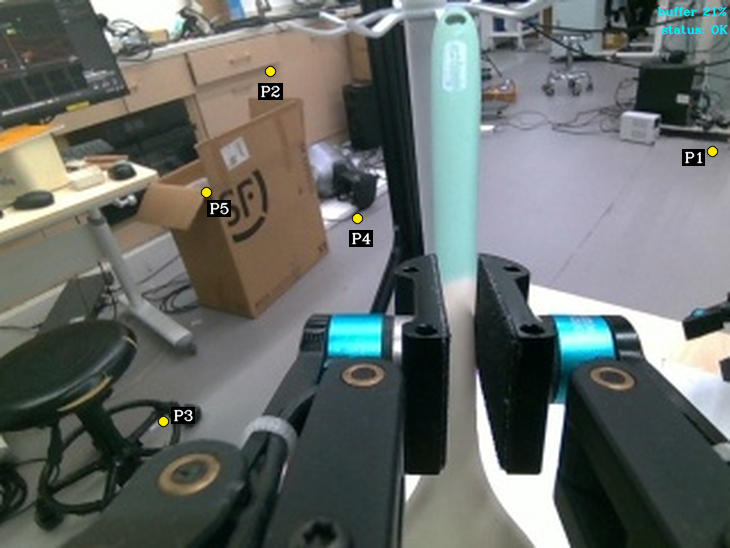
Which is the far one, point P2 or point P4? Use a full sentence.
Of point P2 and point P4, the camera is farther from point P2.
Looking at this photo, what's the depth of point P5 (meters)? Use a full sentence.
In this image, the depth of point P5 is roughly 1.67 metres.
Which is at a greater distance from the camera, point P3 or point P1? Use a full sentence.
In this photo, of point P3 and point P1, the more distant one is point P1.
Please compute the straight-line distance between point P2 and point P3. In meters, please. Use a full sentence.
Measured in 3D, the distance from point P2 to point P3 is 2.24 metres.
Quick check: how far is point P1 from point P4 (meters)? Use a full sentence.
Point P1 and point P4 are 2.03 metres apart.
